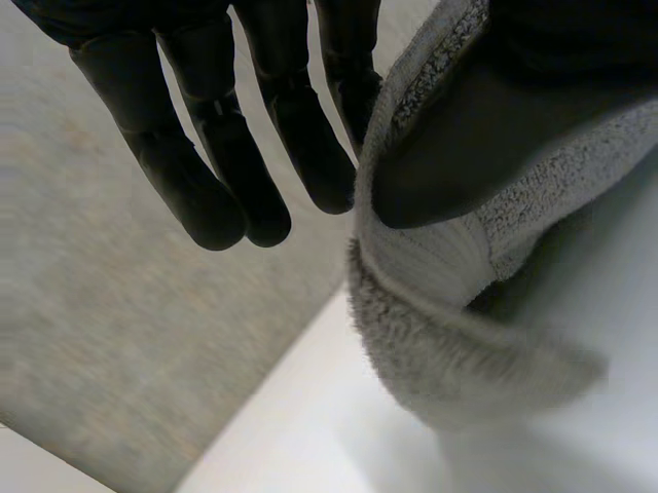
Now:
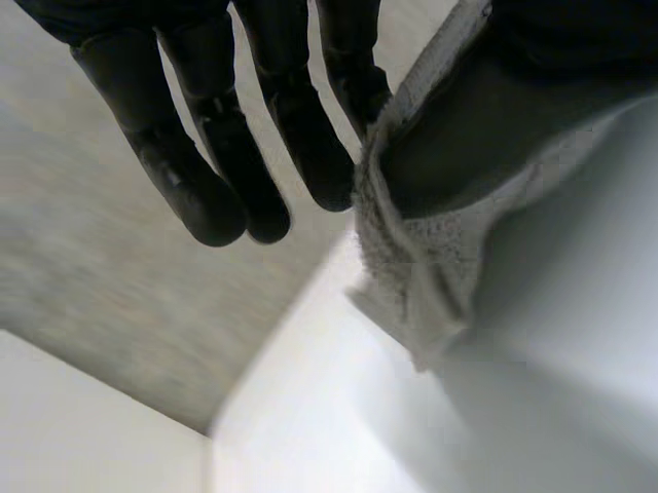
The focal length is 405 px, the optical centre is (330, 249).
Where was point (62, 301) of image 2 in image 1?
[10, 351]
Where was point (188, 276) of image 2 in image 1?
[159, 331]
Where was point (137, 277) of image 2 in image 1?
[100, 329]
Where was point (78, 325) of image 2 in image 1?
[25, 379]
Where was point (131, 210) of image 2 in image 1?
[102, 254]
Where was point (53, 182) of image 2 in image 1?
[18, 218]
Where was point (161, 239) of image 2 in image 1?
[133, 288]
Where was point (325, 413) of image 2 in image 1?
out of view
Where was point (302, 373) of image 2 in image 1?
[273, 464]
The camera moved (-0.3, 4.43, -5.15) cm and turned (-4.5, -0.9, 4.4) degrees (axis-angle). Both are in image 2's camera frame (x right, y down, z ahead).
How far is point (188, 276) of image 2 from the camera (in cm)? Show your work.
Match in image 1: (159, 331)
Lens distortion: small
Without the rotation = (159, 331) rotated by (4.5, 0.9, -4.4) degrees = (174, 310)
Disparity in y = 310 - 276 = 34 px
Pixels from centre = 310 - 249 = 61 px
Depth = (focal length × move down - pixels from centre × move ahead) / disparity = (405 × 4.43 - 61 × (-5.15)) / 34 = (1794.15 - (-314.15)) / 34 = 2108.3 / 34 = 62.0 cm
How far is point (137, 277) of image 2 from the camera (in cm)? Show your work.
Match in image 1: (100, 329)
Lens distortion: small
Without the rotation = (100, 329) rotated by (4.5, 0.9, -4.4) degrees = (117, 313)
Disparity in y = 313 - 277 = 36 px
Pixels from centre = 313 - 249 = 64 px
Depth = (focal length × move down - pixels from centre × move ahead) / disparity = (405 × 4.43 - 64 × (-5.15)) / 36 = (1794.15 - (-329.6)) / 36 = 2123.75 / 36 = 59.0 cm
